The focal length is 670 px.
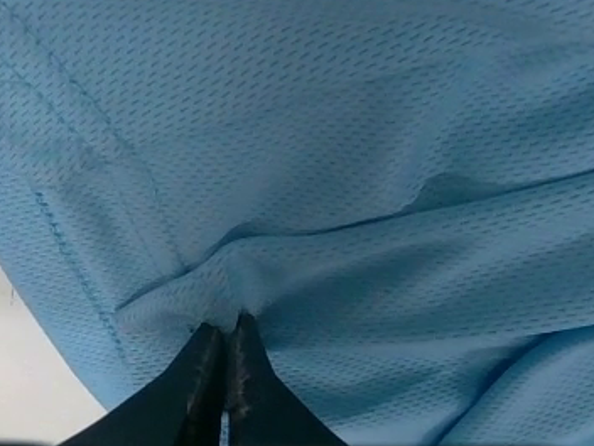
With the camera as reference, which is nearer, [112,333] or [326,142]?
[326,142]

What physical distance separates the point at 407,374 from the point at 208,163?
6.8 centimetres

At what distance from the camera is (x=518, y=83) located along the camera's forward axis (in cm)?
11.2

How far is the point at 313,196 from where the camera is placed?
123mm

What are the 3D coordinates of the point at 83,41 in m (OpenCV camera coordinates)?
(-0.034, -0.029, 0.103)

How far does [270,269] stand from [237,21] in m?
0.051

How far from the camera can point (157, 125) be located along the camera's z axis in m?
0.112

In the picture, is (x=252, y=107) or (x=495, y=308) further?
(x=495, y=308)

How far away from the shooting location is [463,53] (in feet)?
0.348

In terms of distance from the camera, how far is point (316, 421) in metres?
0.087

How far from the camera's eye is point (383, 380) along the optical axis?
0.492 ft

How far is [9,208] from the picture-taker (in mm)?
124

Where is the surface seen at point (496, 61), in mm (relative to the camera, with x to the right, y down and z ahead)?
(32, -26, 108)

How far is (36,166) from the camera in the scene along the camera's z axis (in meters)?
0.116

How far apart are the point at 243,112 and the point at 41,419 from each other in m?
0.115

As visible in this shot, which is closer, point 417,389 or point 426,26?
point 426,26

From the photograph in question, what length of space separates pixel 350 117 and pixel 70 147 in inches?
1.91
